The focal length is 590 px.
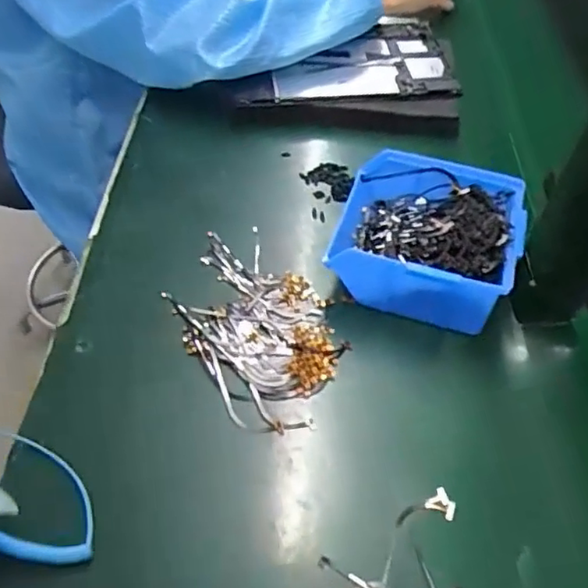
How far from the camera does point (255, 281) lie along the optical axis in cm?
47.4

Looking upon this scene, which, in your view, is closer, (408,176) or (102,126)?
(408,176)

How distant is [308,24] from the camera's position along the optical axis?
623 mm

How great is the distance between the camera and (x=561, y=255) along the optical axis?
40.1cm

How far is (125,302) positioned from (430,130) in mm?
355

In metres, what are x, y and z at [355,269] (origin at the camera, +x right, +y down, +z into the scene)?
(0.045, -0.018, 0.431)

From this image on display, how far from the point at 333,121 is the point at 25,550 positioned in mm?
462

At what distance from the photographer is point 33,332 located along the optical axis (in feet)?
4.074

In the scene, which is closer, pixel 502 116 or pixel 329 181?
pixel 329 181

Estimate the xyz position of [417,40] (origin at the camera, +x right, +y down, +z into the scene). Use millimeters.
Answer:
(144, -294, 683)

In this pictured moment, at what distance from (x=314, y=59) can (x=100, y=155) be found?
0.329 m

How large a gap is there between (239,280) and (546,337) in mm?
241

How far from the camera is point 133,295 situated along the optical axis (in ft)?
1.826

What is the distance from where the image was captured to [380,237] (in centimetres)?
46.5

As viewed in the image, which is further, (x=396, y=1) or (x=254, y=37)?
(x=396, y=1)

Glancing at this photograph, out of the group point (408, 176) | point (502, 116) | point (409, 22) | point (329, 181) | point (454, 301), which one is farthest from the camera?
point (502, 116)

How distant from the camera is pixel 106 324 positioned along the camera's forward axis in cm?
56.6

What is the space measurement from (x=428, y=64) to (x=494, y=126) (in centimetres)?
43.4

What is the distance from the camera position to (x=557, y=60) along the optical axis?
945 mm

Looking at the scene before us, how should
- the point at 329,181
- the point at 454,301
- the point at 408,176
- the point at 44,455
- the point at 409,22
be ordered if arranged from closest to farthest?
the point at 44,455 → the point at 454,301 → the point at 408,176 → the point at 329,181 → the point at 409,22

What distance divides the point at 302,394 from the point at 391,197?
19.5 cm

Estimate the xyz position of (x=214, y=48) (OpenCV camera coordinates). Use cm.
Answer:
(-8.1, -24.7, 59.2)

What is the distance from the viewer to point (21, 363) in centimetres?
125.1
